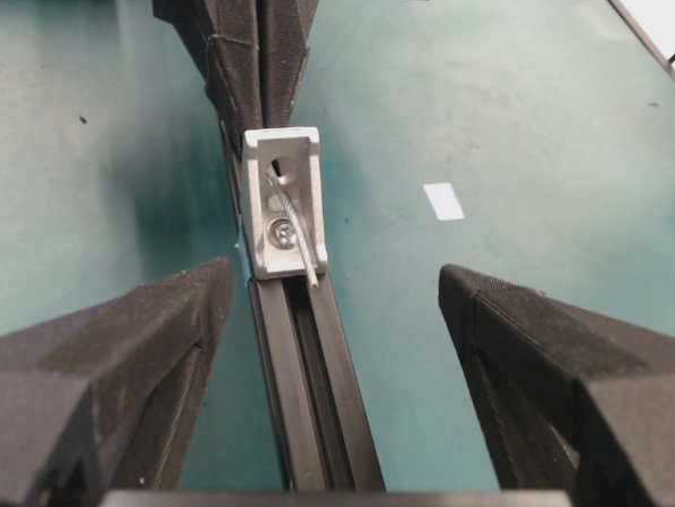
Does the camera see the spot at (289, 241) at a greater distance than the spot at (349, 138)? Reply YES or NO.
Answer:
NO
Where in the image can you see the block?
Answer:
(283, 200)
